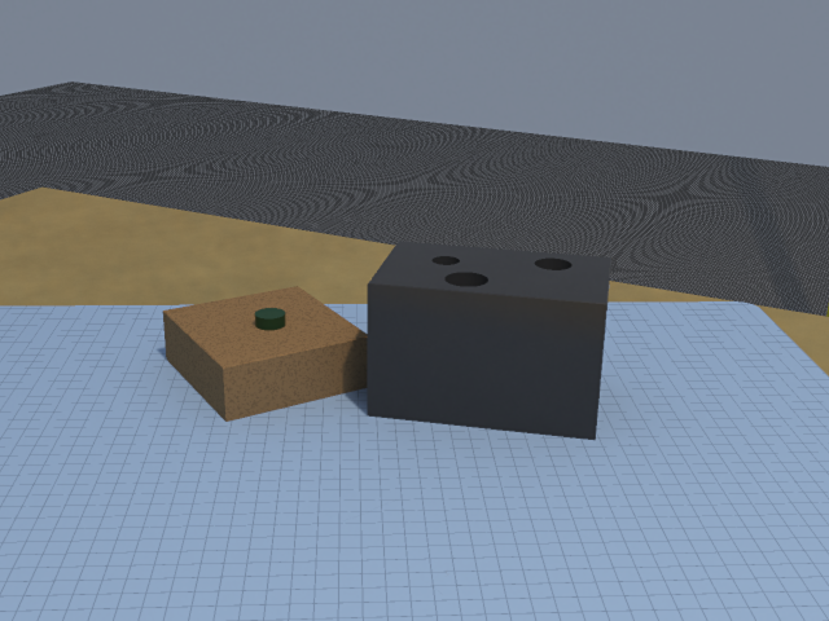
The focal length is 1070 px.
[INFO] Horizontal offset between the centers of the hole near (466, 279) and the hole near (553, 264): 51 mm
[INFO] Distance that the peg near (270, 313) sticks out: 7 mm
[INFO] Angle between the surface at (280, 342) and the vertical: 90 degrees
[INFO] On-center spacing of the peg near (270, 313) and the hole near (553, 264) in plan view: 146 mm
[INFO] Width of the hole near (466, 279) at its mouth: 21 mm
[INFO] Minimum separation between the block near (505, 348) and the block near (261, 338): 6 mm
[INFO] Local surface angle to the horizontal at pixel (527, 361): 90 degrees
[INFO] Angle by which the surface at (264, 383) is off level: 90 degrees
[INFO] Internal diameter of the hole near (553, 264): 19 mm
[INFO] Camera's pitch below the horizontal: 21 degrees
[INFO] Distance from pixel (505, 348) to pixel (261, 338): 129 mm
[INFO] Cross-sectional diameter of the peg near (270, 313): 16 mm
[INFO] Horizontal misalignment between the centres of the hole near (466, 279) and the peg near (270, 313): 108 mm
